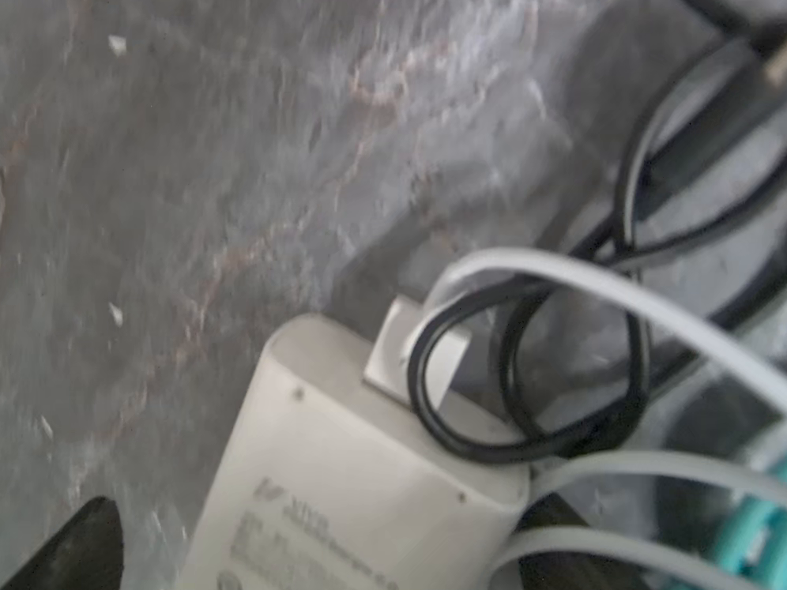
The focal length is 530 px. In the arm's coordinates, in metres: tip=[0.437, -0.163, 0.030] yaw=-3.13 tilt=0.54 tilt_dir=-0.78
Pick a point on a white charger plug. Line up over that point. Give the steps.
White charger plug: pixel (351, 535)
Going straight down, the gripper lands at: (317, 536)
Offset right in the picture ~ 0.009 m
Offset up in the picture ~ 0.007 m
Picture right, in the arm's axes = (cos(yaw), sin(yaw)) = (cos(-3.13), sin(-3.13)) = (-1.000, -0.012)
Picture up, in the arm's axes = (-sin(yaw), cos(yaw)) = (0.012, -1.000)
Move = offset right * picture right + offset up * picture up = 0.009 * (-1.000, -0.012) + 0.007 * (0.012, -1.000) = (-0.009, -0.007) m
New position = tip + move = (0.437, -0.163) + (-0.009, -0.007) = (0.428, -0.170) m
Distance to move = sqrt((-0.009)**2 + (-0.007)**2) = 0.011 m
Lined up already (within 0.02 m)? 0.011 < 0.02, so yes
